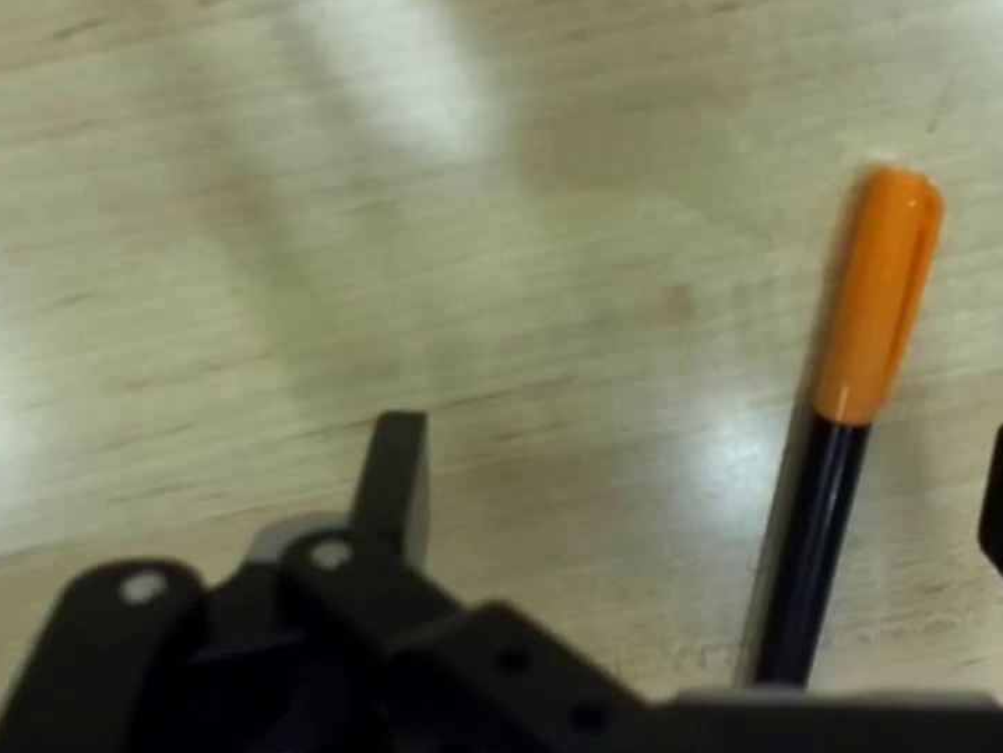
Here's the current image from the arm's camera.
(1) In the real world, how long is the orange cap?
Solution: Looks like 4.2 centimetres.
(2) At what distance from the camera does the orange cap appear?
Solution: Roughly 15.8 centimetres.
